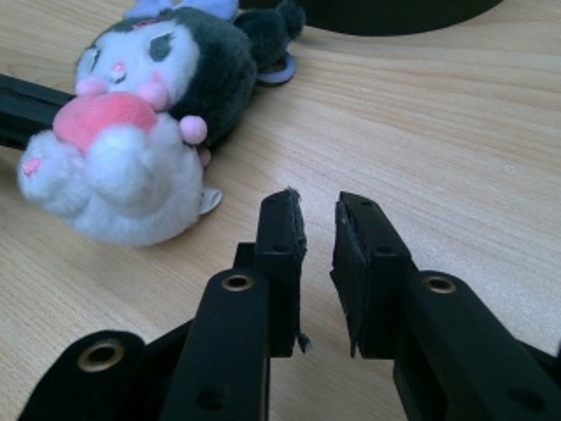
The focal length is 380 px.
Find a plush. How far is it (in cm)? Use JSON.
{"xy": [111, 167], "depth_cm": 11.0}
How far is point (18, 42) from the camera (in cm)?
24.3
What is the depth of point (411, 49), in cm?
18.0
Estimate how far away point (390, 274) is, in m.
0.074
